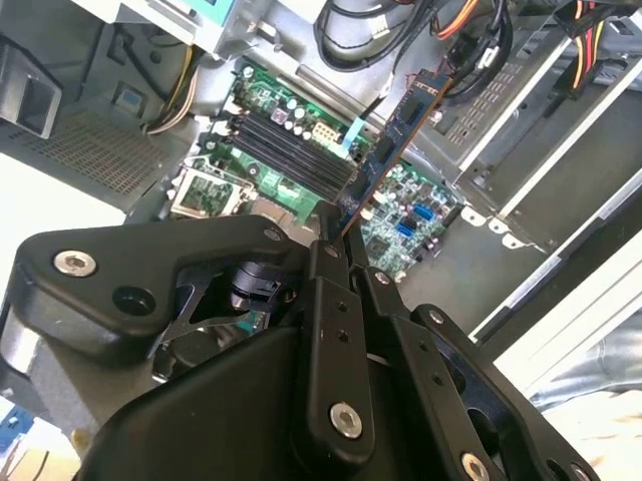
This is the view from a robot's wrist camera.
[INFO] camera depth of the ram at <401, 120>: 13.8cm.
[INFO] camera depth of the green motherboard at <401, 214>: 39.4cm.
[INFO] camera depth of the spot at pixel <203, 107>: 34.7cm.
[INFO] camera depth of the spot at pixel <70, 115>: 29.1cm.
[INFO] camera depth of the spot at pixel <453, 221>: 39.5cm.
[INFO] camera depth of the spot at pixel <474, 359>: 10.3cm.
